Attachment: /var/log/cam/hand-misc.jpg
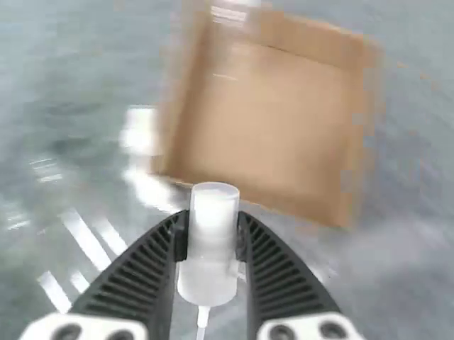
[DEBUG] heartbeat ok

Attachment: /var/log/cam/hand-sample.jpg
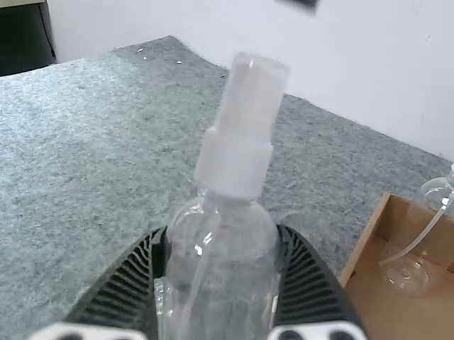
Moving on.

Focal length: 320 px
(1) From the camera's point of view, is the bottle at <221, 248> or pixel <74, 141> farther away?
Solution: pixel <74, 141>
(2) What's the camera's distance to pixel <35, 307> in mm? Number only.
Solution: 220
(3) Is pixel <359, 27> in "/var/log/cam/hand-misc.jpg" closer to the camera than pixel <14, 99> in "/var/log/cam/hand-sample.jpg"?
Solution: yes
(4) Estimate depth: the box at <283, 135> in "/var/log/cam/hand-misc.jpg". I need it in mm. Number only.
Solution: 315
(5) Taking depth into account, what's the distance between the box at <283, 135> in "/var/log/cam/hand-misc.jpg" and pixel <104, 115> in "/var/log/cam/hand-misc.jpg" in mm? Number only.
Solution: 170
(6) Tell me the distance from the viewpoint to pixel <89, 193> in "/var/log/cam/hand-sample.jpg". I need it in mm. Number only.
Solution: 296
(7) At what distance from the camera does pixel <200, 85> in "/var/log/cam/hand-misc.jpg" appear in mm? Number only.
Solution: 314
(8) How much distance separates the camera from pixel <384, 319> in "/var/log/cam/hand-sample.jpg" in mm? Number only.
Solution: 253
